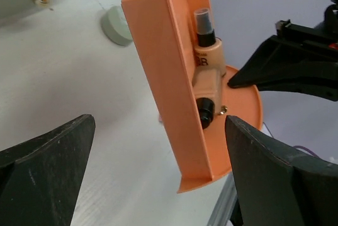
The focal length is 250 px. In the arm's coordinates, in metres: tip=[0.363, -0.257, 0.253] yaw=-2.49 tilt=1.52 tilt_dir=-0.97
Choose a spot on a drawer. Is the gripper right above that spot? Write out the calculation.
Drawer: at (166, 78)
Where the gripper would land: (28, 188)
Gap right in the picture ≈ 0.003 m
Gap up in the picture ≈ 0.033 m
Picture right, in the arm's axes = (cos(yaw), sin(yaw)) = (cos(-2.49), sin(-2.49)) = (-0.795, -0.606)
Picture up, in the arm's axes = (-sin(yaw), cos(yaw)) = (0.606, -0.795)
Move = gap right · picture right + gap up · picture up = 0.003 · (-0.795, -0.606) + 0.033 · (0.606, -0.795) = (0.018, -0.028) m
New position = tip + move = (0.363, -0.257) + (0.018, -0.028) = (0.381, -0.285) m
Length of the move = √(0.018² + (-0.028)²) = 0.033 m
Lined up (within 0.02 m)? 0.033 ≥ 0.02, so no
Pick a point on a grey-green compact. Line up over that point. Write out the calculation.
Grey-green compact: at (116, 24)
Where the gripper would land: (28, 188)
Gap right in the picture ≈ 0.053 m
Gap up in the picture ≈ 0.299 m
Picture right, in the arm's axes = (cos(yaw), sin(yaw)) = (cos(-2.49), sin(-2.49)) = (-0.795, -0.606)
Picture up, in the arm's axes = (-sin(yaw), cos(yaw)) = (0.606, -0.795)
Move = gap right · picture right + gap up · picture up = 0.053 · (-0.795, -0.606) + 0.299 · (0.606, -0.795) = (0.139, -0.270) m
New position = tip + move = (0.363, -0.257) + (0.139, -0.270) = (0.502, -0.527) m
Length of the move = √(0.139² + (-0.270)²) = 0.304 m
Lined up already (within 0.02 m)? 0.304 ≥ 0.02, so no
